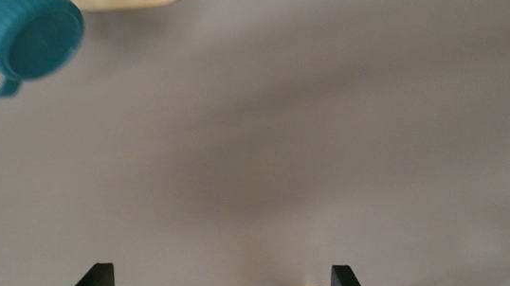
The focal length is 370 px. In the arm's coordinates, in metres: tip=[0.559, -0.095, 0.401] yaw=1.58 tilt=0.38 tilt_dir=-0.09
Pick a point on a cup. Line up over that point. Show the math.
Cup: pixel (1, 9)
Going straight down, the gripper lands at: (250, 49)
Error right in the image ≈ -0.159 m
Error up in the image ≈ 0.096 m
Image right, in the arm's axes = (cos(yaw), sin(yaw)) = (cos(1.58), sin(1.58)) = (-0.009, 1.000)
Image up, in the arm's axes = (-sin(yaw), cos(yaw)) = (-1.000, -0.009)
Move = error right × image right + error up × image up = -0.159 × (-0.009, 1.000) + 0.096 × (-1.000, -0.009) = (-0.095, -0.160) m
New position = tip + move = (0.559, -0.095) + (-0.095, -0.160) = (0.464, -0.255) m
Length of the move = √((-0.095)² + (-0.160)²) = 0.186 m
Lined up to begin with (within 0.02 m)? 0.186 ≥ 0.02, so no
